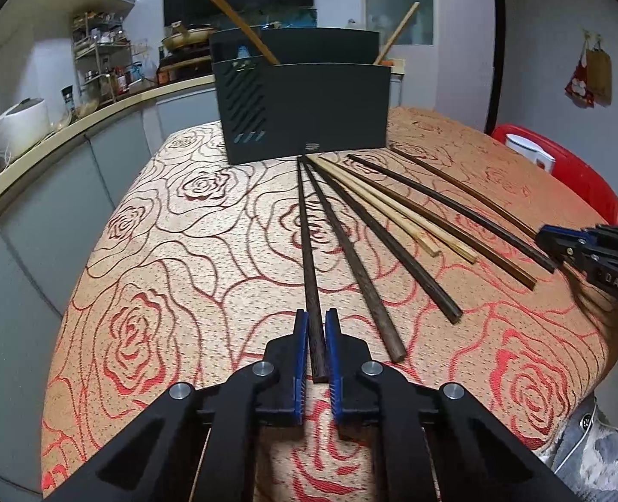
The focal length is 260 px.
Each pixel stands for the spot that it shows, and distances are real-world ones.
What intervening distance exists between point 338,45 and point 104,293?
36.0cm

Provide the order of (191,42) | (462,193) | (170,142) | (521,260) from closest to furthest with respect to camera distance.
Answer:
(521,260) < (462,193) < (170,142) < (191,42)

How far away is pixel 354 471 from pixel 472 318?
4.05 inches

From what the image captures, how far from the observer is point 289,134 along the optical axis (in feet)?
0.948

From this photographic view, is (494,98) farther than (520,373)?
Yes

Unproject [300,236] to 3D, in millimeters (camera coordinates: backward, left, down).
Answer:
(-186, 6, -10)

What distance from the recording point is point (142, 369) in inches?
4.27

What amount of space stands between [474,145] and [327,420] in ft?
1.548

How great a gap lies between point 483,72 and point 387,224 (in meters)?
1.129

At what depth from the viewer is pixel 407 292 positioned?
0.144 m

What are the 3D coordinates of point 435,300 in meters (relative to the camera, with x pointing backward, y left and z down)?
(-0.136, -0.071, 0.028)

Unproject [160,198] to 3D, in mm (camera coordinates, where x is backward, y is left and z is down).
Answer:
(-246, 158, -56)

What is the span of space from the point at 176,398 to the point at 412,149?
1.212ft

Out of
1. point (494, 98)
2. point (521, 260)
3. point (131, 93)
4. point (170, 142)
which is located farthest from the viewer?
point (494, 98)

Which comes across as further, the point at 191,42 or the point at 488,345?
the point at 191,42

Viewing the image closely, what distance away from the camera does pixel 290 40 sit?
242mm

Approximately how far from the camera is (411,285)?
14.8 centimetres

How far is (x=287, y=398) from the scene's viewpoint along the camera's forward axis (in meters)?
0.070

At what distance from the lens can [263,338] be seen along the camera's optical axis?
0.413 ft

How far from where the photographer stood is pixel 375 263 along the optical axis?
163mm

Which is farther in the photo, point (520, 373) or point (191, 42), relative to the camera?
point (191, 42)

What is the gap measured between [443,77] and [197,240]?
1057mm

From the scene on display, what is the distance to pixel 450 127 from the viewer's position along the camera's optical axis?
449 millimetres
